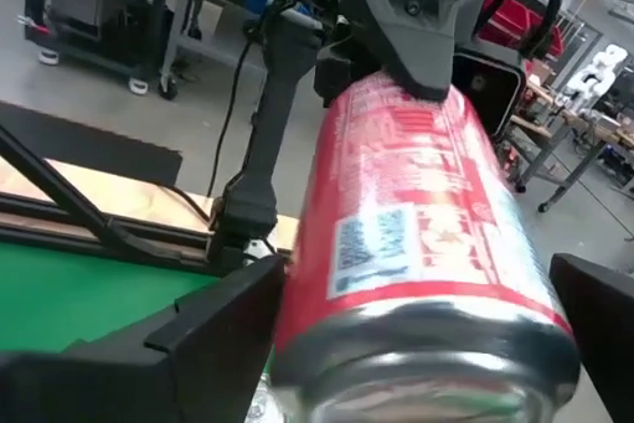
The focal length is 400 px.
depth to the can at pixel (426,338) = 7.1cm
